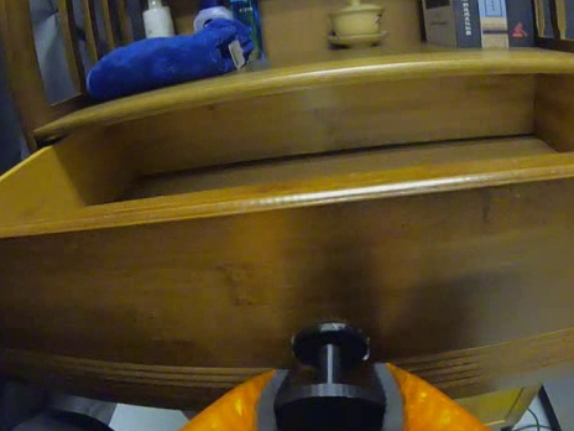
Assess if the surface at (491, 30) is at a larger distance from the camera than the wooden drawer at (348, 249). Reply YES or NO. YES.
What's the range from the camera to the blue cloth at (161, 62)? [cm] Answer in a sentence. The distance from the camera to the blue cloth at (161, 62) is 42.9 centimeters.
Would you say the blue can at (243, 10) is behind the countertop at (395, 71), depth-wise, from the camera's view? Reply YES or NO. YES.
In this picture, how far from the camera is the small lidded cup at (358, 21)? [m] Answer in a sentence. The range from the camera to the small lidded cup at (358, 21) is 0.500 meters.
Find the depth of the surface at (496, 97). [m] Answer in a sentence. The surface at (496, 97) appears at a camera distance of 0.376 meters.
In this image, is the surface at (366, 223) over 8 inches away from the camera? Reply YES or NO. NO.
